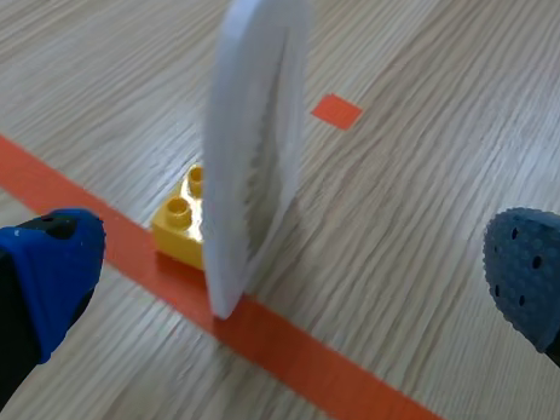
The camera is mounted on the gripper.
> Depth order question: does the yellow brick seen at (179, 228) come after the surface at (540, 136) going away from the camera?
no
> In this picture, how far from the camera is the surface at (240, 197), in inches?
5.0 in
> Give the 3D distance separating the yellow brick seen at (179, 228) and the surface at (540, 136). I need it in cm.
18.1 cm
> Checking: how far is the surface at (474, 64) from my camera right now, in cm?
26.5 cm
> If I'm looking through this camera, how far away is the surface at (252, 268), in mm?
171 mm
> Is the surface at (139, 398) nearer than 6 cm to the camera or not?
no
